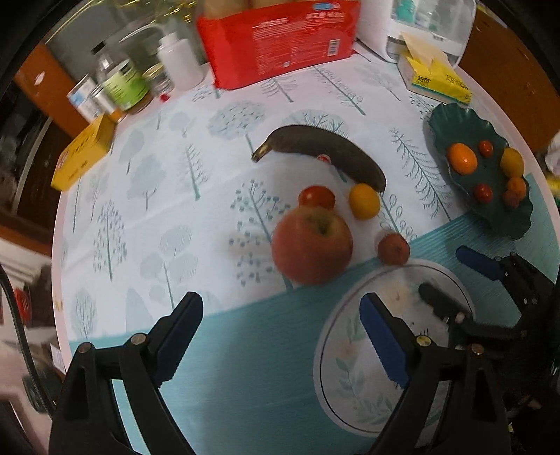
**Question:** If the camera can't move and both are equally far away, which of the red apple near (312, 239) or the yellow fruit near (364, 203) would need a more wide-angle setting to fill the picture?
Options: the red apple | the yellow fruit
**Answer:** the red apple

**Question:** Would the claim that the yellow fruit near (364, 203) is smaller than the red apple be incorrect for the real objects?
Options: yes | no
**Answer:** no

